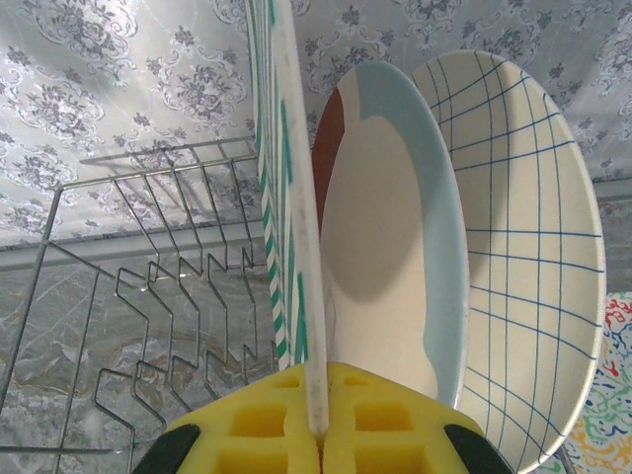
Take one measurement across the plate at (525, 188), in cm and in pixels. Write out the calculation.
True size ≈ 18.0 cm
Edge pixels: (493, 55), (549, 455)
Size in pixels = √((549 - 493)² + (455 - 55)²) = 404 px
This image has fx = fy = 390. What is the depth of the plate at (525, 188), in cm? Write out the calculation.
Distance from the camera = focal length · true size / size in pixels = 390 · 18.0 / 404 = 17.4 cm
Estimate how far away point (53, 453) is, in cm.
31.5
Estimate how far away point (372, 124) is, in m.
0.204
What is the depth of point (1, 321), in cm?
38.8
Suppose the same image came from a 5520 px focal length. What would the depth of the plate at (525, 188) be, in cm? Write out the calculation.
Distance from the camera = focal length · true size / size in pixels = 5520 · 18.0 / 404 = 245.9 cm
